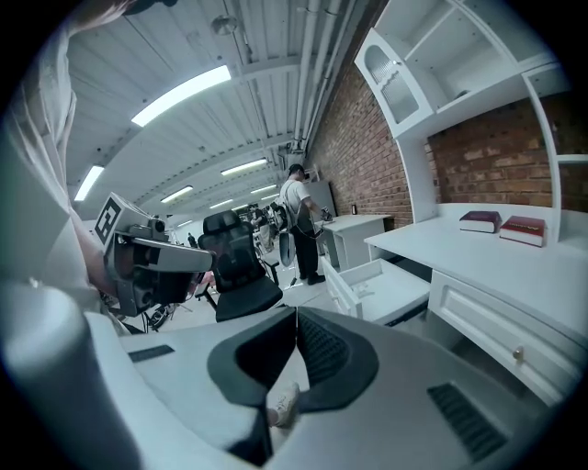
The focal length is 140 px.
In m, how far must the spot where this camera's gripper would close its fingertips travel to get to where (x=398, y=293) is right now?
0.619

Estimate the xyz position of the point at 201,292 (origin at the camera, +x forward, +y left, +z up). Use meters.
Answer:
(0.891, 0.685, -0.408)

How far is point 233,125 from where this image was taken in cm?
218.3

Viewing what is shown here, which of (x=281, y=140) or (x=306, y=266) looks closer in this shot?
(x=306, y=266)

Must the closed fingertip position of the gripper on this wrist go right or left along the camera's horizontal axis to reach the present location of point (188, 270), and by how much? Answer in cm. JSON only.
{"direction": "left", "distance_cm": 11.2}

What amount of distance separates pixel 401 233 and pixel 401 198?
0.708 metres

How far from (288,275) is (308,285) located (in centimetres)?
53.4

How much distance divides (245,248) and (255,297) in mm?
508

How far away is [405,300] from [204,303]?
2.752 meters

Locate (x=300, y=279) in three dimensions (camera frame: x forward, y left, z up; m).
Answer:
(2.094, -0.118, -0.646)

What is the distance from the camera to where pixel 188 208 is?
12.239 ft

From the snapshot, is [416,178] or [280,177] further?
[280,177]

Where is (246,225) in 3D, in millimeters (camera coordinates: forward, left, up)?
(1347, 466, 125)

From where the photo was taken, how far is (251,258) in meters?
1.311

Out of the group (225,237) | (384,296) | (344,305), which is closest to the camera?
(344,305)

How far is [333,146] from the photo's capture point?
6.730 ft

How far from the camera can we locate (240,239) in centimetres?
129.9

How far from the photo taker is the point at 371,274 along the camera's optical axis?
0.670 m

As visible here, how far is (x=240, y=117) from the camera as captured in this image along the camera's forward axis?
6.645ft

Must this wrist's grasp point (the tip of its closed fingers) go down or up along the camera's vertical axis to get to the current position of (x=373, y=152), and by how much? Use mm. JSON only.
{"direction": "up", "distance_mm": 948}

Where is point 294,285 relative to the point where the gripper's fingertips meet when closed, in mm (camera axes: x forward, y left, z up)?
(1853, -24, -649)

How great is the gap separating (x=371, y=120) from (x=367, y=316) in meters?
1.646

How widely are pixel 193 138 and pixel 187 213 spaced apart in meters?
2.469

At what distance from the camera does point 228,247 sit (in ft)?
4.112

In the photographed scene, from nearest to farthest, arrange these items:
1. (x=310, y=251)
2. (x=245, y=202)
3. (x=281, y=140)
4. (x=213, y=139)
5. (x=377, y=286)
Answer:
(x=377, y=286) → (x=310, y=251) → (x=213, y=139) → (x=281, y=140) → (x=245, y=202)

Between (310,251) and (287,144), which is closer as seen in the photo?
(310,251)

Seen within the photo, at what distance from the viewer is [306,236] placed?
1843mm
